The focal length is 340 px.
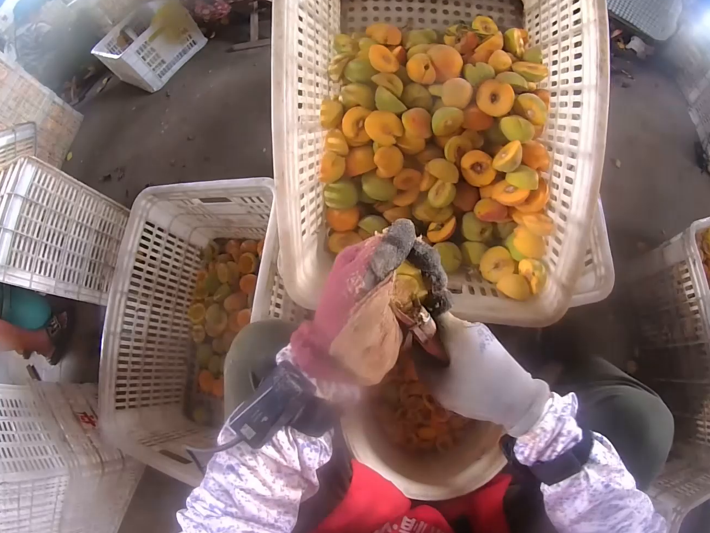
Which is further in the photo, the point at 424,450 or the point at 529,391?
the point at 424,450

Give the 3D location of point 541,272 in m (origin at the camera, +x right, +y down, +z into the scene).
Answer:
(0.241, 0.003, 0.389)

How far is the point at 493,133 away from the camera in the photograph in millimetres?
438

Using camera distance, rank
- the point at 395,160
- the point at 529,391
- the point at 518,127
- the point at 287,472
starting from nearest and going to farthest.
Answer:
the point at 529,391 → the point at 287,472 → the point at 518,127 → the point at 395,160

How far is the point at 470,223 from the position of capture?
45.4cm

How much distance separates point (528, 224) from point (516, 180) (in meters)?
0.060

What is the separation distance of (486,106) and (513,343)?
47.8 centimetres

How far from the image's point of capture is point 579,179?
31.2cm

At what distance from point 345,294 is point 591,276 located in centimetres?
42.0

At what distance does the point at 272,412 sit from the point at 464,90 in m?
0.436

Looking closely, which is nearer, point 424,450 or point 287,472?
point 287,472

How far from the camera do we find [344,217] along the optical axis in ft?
1.675

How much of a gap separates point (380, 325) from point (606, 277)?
0.382 m

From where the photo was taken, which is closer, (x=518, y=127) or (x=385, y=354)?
(x=385, y=354)

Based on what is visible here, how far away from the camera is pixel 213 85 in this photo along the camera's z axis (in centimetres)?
97.7

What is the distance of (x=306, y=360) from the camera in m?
0.253

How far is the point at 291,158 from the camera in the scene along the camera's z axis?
0.358 m

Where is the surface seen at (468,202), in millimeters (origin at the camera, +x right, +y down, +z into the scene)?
(161, -94, 457)

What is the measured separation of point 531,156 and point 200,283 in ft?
2.452

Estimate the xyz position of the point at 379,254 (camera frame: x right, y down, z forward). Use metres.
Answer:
(0.018, -0.009, 0.247)

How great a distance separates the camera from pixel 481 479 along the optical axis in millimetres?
382

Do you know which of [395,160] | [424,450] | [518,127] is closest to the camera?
[518,127]

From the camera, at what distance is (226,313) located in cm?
70.0
